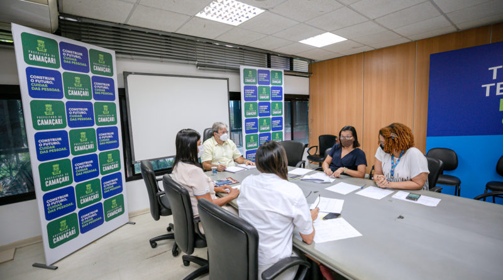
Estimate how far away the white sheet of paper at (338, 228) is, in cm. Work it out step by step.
Edges: (313, 241), (361, 233)
Real size ≈ 29.9 cm
Apparent size = √((361 − 313)² + (241 − 233)²) = 49 px
Focal length ≈ 220 px
Distance = focal length × real size / apparent size = 220 × 29.9 / 49 = 134.2 cm
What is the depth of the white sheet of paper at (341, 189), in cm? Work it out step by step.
Edges: (325, 188), (361, 187)
Real size ≈ 34.2 cm
Apparent size = √((361 − 325)² + (188 − 187)²) = 36 px
Distance = focal length × real size / apparent size = 220 × 34.2 / 36 = 209.0 cm
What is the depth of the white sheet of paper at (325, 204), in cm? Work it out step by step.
Edges: (310, 205), (342, 209)
Real size ≈ 25.1 cm
Apparent size = √((342 − 310)² + (209 − 205)²) = 32 px
Distance = focal length × real size / apparent size = 220 × 25.1 / 32 = 172.6 cm
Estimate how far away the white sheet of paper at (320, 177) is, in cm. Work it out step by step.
Edges: (300, 178), (335, 178)
Real size ≈ 38.3 cm
Apparent size = 335 − 300 = 35 px
Distance = focal length × real size / apparent size = 220 × 38.3 / 35 = 240.7 cm
